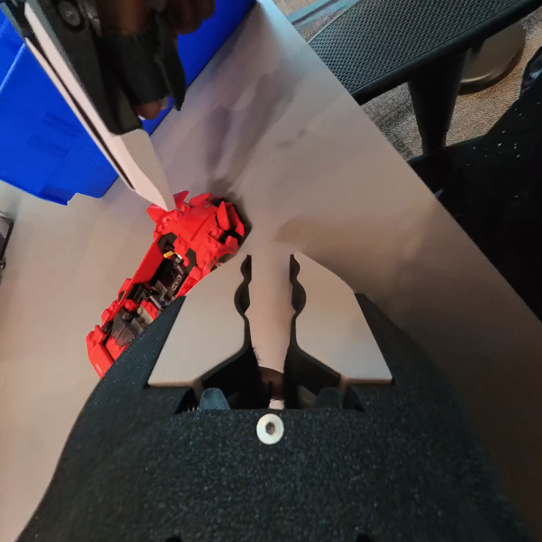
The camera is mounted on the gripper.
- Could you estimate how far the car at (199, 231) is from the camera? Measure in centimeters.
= 17.0
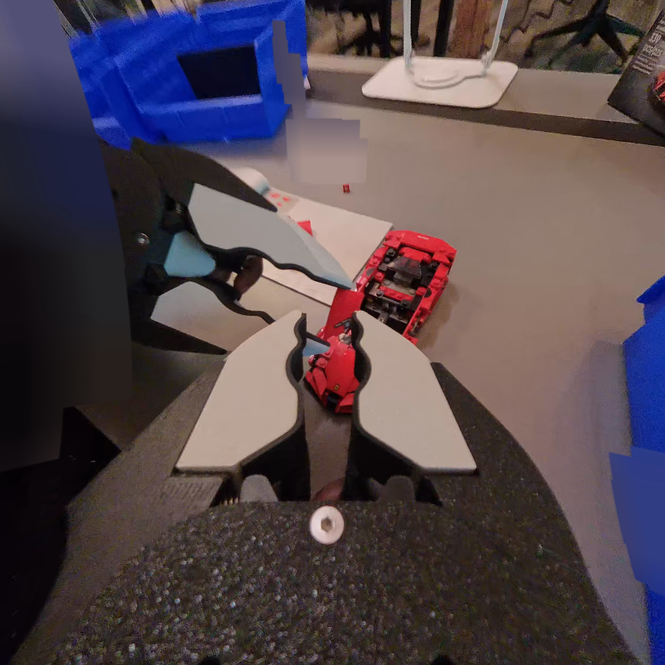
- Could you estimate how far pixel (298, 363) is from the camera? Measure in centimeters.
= 10.5
